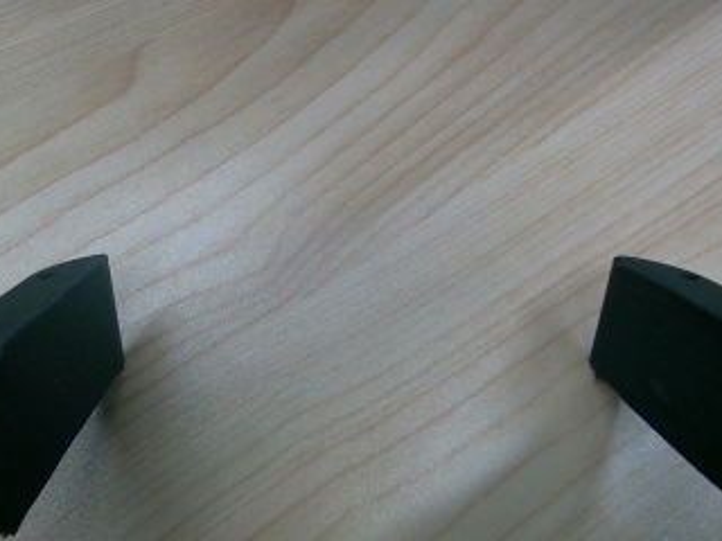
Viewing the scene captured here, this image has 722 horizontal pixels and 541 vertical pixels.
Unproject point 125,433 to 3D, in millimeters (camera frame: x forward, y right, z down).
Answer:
(113, -57, 40)

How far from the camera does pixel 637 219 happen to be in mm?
150

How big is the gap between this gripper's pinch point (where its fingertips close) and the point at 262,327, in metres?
0.029

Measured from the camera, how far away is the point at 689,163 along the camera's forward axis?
0.160m

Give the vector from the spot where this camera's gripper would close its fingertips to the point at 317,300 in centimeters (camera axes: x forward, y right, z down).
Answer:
(1.7, -1.1, 0.1)

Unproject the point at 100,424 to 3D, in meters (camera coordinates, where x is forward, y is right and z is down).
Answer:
(0.114, -0.063, 0.038)

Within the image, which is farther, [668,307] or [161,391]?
[161,391]

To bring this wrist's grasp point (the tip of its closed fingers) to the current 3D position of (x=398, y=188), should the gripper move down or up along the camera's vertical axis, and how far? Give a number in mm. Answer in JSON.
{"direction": "up", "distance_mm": 32}

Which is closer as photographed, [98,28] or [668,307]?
[668,307]

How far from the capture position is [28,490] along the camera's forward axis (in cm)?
6.6

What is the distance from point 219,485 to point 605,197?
13.4 centimetres

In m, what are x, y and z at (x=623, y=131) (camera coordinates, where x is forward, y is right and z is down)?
(0.162, 0.083, -0.044)

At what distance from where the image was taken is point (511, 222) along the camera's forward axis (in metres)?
0.146

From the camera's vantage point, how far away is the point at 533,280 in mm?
139

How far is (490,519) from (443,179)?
0.091 meters

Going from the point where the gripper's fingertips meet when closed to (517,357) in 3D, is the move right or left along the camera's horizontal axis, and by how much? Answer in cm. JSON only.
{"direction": "right", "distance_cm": 4.1}

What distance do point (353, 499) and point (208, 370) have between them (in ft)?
0.152

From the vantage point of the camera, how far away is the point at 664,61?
17.6 centimetres

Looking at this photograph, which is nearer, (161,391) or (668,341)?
(668,341)

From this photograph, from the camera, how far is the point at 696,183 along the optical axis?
0.515ft

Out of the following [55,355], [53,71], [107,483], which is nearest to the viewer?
[55,355]

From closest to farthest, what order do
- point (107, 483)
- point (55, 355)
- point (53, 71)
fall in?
point (55, 355) → point (107, 483) → point (53, 71)

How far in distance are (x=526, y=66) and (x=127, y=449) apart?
16.8 centimetres

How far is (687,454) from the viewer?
0.083 meters

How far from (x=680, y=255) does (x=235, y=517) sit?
0.138 m

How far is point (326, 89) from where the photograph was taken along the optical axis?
6.24 inches
